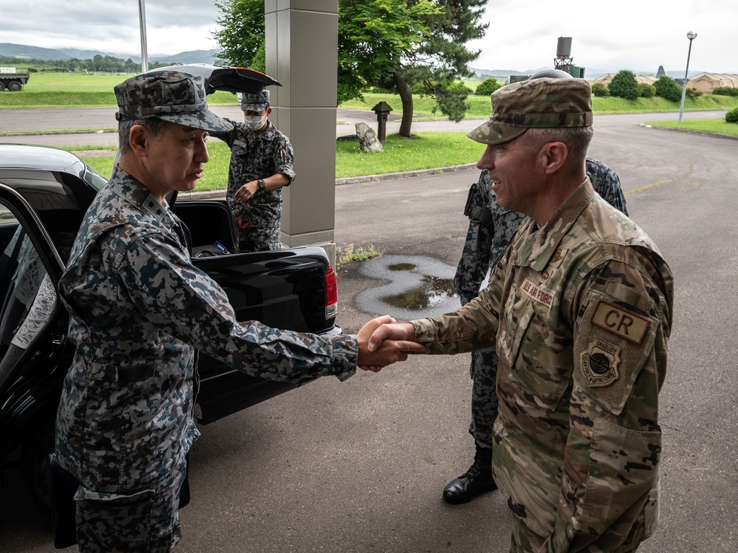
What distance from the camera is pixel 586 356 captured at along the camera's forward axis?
1644mm

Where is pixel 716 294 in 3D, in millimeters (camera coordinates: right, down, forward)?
(4158, 221, 7433)

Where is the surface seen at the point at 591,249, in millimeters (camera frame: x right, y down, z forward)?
(620, -77, 1733)

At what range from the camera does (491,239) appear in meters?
3.73

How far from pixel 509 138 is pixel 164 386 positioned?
1.38 meters

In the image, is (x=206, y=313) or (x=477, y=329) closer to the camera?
(x=206, y=313)

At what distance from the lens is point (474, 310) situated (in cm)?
245

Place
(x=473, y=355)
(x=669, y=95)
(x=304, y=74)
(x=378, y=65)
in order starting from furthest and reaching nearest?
(x=669, y=95)
(x=378, y=65)
(x=304, y=74)
(x=473, y=355)

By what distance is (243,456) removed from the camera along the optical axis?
3991 mm

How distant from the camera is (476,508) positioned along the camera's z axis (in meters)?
3.56

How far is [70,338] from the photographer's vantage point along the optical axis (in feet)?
6.77

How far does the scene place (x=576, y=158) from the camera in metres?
1.91

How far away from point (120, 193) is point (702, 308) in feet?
22.2

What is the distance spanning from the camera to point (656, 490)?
1787 mm

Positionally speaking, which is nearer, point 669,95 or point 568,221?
point 568,221

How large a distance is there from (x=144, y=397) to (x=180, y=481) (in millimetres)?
439

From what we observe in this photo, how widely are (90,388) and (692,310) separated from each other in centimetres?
663

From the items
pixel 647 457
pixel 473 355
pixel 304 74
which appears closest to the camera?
pixel 647 457

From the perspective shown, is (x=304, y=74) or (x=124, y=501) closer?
(x=124, y=501)

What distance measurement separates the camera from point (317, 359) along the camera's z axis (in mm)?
2064

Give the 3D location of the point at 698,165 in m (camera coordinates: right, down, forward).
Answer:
(10.26, -3.46, 19.35)

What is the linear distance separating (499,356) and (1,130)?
22.2 metres

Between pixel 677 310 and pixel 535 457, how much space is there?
5604 millimetres
